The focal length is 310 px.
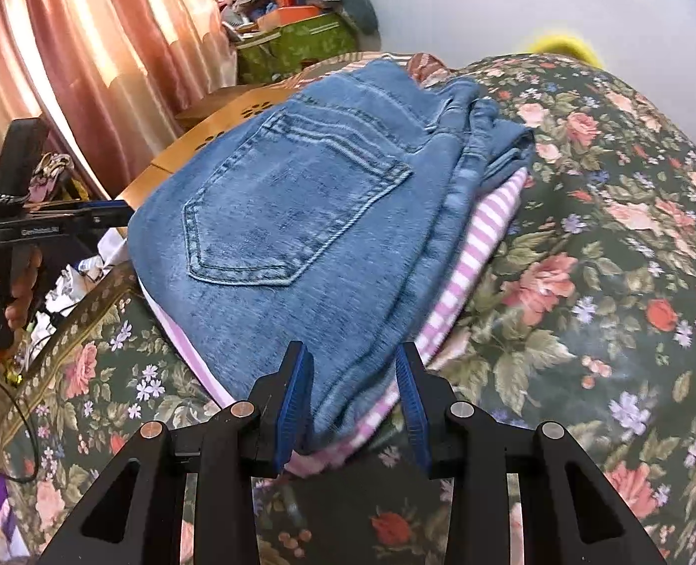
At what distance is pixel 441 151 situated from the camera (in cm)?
17.7

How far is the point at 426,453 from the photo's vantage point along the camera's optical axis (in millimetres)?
64

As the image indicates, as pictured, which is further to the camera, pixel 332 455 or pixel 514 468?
pixel 332 455

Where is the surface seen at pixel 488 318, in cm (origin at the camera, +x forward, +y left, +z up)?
(16.3, -8.0, -2.1)

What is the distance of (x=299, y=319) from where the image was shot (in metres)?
0.14

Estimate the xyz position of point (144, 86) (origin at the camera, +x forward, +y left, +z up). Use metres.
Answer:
(0.967, 0.937, 0.892)

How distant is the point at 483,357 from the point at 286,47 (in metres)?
1.40

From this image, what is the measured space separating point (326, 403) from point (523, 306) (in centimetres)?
12.3

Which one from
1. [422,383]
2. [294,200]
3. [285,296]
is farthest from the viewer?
[294,200]

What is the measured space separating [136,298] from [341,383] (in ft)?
0.68

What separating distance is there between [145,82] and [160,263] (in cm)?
144.4

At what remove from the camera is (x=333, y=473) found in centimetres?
12.5

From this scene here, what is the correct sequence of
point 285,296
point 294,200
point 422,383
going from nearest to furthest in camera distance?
point 422,383 → point 285,296 → point 294,200

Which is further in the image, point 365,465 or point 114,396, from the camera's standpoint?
point 114,396

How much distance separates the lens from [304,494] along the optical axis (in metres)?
0.12

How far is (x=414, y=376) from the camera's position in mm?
91

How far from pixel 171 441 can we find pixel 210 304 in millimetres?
95

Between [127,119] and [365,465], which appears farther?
[127,119]

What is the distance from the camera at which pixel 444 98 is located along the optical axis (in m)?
0.22

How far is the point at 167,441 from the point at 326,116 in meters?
0.21

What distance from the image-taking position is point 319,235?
15.7 centimetres

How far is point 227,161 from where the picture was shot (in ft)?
0.64

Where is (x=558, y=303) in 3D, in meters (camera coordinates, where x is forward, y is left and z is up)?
(0.153, -0.125, -0.013)
